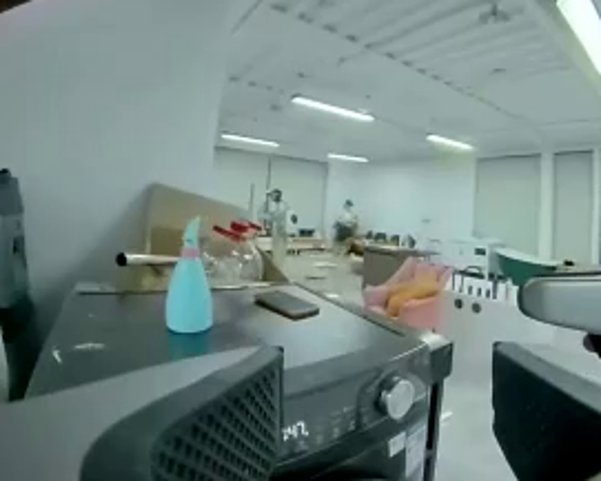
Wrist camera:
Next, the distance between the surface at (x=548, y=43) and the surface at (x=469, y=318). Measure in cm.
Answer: The distance separating the surface at (x=548, y=43) and the surface at (x=469, y=318) is roughly 283.1 centimetres.
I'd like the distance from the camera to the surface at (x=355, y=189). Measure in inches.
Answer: From the lens, the surface at (x=355, y=189) is about 246.0 inches away.
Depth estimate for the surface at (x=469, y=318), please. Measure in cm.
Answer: Relative to the camera, the surface at (x=469, y=318) sits at a depth of 310.7 centimetres.
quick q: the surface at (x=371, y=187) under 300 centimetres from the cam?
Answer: No
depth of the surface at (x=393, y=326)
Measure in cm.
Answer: Looking through the camera, the surface at (x=393, y=326) is about 67.7 centimetres away.
